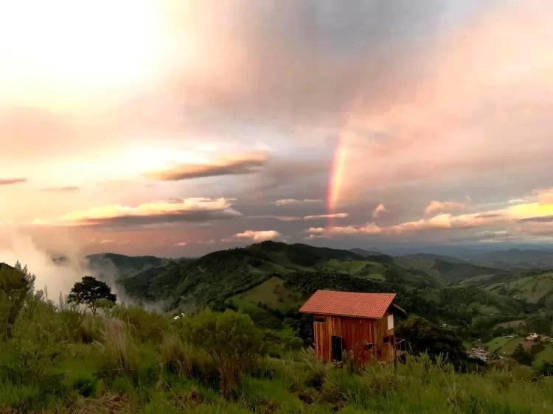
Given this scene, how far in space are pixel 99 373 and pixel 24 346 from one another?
54.0 inches

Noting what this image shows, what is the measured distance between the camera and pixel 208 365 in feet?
22.1

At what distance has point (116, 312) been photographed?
33.0 ft

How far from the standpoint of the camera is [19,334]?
5637 mm

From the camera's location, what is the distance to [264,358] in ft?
27.2

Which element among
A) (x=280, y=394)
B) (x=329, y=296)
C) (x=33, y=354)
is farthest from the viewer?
(x=329, y=296)

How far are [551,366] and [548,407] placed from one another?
87167 millimetres

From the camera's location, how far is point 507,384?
24.0 ft

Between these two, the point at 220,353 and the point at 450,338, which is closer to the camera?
the point at 220,353

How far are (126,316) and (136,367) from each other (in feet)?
13.5

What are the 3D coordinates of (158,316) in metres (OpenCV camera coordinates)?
(-3.48, 3.22, 10.45)

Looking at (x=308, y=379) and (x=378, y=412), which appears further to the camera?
(x=308, y=379)

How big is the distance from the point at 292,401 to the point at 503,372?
5377mm

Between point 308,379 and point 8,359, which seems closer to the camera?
point 8,359

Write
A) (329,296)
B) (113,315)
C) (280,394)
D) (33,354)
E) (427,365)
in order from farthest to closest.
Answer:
(329,296), (113,315), (427,365), (280,394), (33,354)

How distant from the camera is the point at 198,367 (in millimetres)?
6801

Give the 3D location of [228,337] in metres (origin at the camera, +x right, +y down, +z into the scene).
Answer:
(-0.88, 2.38, 6.50)

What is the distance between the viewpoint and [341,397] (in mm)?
6379

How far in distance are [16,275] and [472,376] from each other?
31.9 ft

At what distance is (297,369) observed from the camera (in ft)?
29.1

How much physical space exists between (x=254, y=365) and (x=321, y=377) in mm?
1484

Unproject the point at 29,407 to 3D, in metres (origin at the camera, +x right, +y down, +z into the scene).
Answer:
(-3.09, 2.51, 4.44)

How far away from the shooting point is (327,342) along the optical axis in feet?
124
